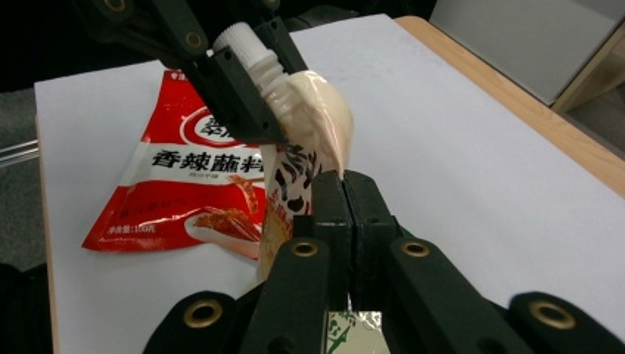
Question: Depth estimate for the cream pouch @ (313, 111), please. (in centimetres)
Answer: 9.4 centimetres

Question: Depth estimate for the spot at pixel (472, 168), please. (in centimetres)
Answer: 33.5 centimetres

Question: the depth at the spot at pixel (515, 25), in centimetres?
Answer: 127.4 centimetres

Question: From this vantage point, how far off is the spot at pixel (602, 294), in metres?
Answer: 0.261 metres

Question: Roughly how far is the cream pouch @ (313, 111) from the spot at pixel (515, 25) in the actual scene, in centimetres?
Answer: 154.9 centimetres

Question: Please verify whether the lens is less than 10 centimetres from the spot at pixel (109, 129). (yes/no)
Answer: no

